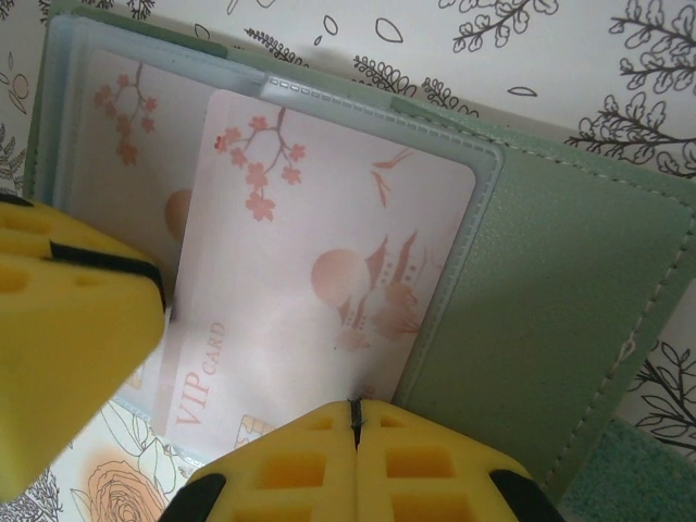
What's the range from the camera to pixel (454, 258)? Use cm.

8.1 cm

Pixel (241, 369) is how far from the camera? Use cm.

9.8 cm

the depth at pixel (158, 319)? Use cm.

9.0 cm

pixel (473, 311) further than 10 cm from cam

nope

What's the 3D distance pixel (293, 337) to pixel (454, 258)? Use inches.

1.5 in

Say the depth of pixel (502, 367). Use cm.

8.1 cm

